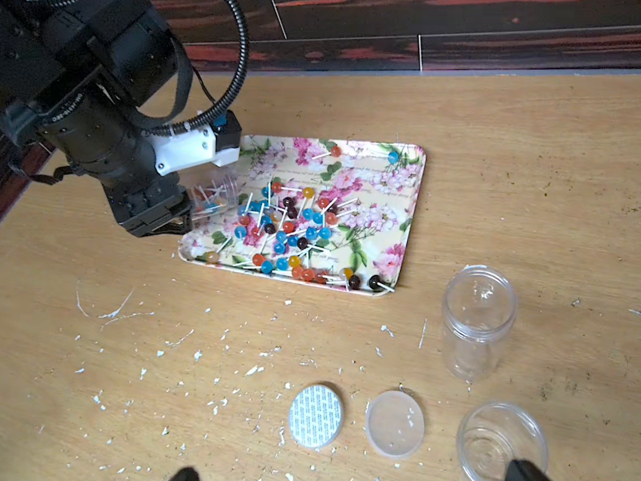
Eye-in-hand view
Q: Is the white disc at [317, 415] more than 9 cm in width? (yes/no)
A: No.
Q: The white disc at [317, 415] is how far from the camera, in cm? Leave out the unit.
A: 37.2
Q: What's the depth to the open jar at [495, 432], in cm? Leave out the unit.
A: 33.9
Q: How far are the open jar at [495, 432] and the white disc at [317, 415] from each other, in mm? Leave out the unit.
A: 165
